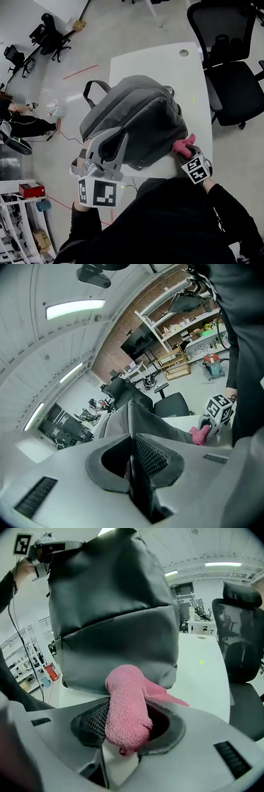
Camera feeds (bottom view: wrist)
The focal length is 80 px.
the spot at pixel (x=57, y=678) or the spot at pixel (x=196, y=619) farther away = spot at pixel (x=57, y=678)
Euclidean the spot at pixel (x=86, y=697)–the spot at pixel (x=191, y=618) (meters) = 1.91
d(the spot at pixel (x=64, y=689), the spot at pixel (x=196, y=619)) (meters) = 2.08
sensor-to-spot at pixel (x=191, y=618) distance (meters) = 1.23
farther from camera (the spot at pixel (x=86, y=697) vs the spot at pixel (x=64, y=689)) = spot at pixel (x=64, y=689)
